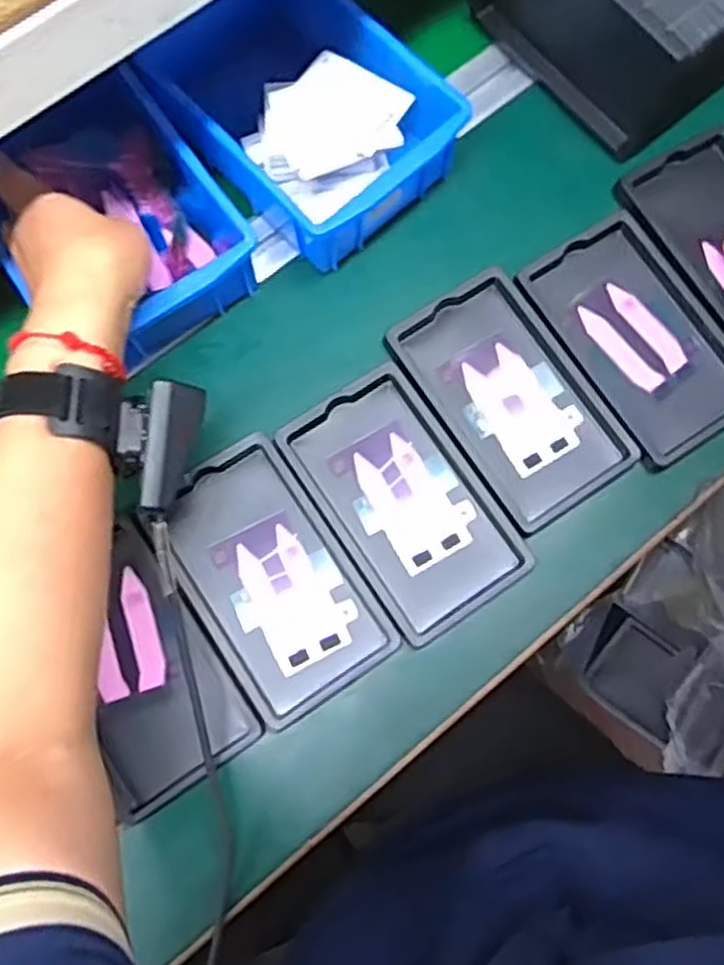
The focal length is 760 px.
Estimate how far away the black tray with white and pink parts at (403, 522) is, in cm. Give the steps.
Edge pixels: (332, 396), (476, 608)
Actual size ≈ 16.1 cm
Size in pixels = √((476 - 332)² + (608 - 396)²) = 256 px
Depth = focal length × actual size / size in pixels = 760 × 16.1 / 256 = 47.8 cm
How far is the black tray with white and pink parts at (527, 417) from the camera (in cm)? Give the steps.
Edge pixels: (437, 299), (584, 498)
Actual size ≈ 16.0 cm
Size in pixels = √((584 - 437)² + (498 - 299)²) = 247 px
Depth = focal length × actual size / size in pixels = 760 × 16.0 / 247 = 49.2 cm
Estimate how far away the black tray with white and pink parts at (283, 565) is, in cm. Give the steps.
Edge pixels: (197, 470), (342, 687)
Actual size ≈ 15.9 cm
Size in pixels = √((342 - 197)² + (687 - 470)²) = 261 px
Depth = focal length × actual size / size in pixels = 760 × 15.9 / 261 = 46.3 cm
